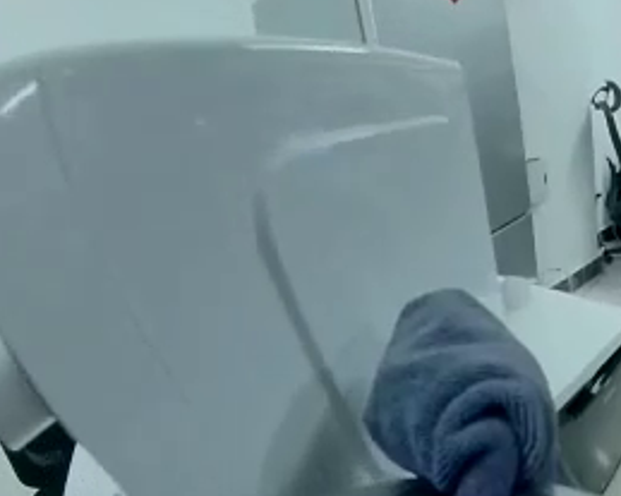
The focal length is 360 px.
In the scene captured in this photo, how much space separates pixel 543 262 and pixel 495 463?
1.730 meters

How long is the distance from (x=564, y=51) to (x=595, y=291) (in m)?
1.304

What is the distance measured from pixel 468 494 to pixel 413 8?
35.78 inches

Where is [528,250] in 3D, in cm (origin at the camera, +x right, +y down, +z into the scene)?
(68.0, -0.9, 101.8)

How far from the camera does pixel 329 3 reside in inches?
31.93

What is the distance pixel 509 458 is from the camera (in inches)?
2.77

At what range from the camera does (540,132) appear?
1.385m

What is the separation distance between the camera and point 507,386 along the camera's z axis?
7.8 centimetres

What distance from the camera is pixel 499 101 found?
90.1cm

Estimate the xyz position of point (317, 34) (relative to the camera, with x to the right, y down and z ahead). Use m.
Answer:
(-0.016, -0.520, 0.890)

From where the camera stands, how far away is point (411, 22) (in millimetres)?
740

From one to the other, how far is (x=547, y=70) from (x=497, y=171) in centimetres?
93.4

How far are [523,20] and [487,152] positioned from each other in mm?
925

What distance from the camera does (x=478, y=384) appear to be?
8.3cm

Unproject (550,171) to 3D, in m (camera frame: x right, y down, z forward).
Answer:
(1.065, -0.404, 1.432)

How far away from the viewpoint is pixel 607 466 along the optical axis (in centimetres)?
60.7

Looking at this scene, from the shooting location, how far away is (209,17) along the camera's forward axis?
1199 mm
